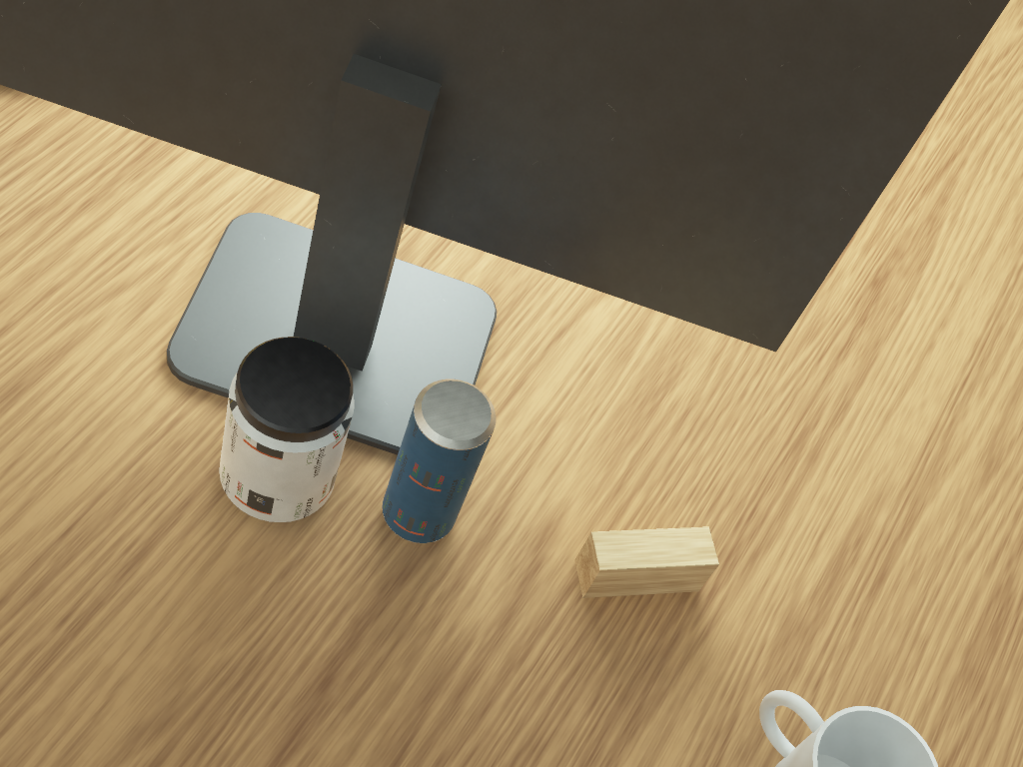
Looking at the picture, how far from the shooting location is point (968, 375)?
119.9 cm

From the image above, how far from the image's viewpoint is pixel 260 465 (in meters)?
0.906

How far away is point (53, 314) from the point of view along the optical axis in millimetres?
1020

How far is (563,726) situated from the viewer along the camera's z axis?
93.3 centimetres

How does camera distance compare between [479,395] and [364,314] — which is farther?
[364,314]

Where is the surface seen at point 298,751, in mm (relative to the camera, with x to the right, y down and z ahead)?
(-133, 230, 882)

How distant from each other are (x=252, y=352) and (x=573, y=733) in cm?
32.6

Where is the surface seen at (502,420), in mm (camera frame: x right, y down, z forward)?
(-7, 28, 1059)

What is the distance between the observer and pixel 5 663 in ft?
2.854

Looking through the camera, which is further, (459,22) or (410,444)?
(410,444)

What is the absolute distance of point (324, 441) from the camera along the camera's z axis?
0.895 m

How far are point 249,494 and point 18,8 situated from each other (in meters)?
0.339

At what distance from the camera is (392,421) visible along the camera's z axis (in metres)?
1.024

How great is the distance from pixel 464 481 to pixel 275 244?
0.933 ft

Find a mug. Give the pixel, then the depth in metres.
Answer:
(845,737), 0.935 metres

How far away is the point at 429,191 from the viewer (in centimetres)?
91.7

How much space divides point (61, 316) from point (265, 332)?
145 millimetres

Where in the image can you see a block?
[645, 561]

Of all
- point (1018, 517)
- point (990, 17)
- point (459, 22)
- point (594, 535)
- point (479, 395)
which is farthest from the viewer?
point (1018, 517)
